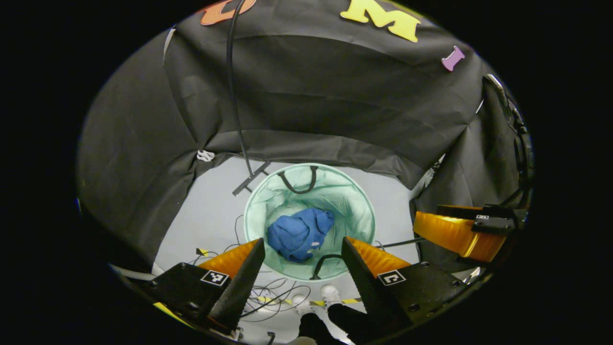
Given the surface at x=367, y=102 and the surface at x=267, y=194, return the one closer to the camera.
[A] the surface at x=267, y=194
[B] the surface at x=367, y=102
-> A
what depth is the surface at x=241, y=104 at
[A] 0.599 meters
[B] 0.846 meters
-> A
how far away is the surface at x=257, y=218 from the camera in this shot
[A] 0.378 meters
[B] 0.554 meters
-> A
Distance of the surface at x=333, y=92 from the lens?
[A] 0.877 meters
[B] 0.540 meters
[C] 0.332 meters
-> B
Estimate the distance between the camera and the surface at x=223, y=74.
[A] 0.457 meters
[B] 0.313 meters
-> A
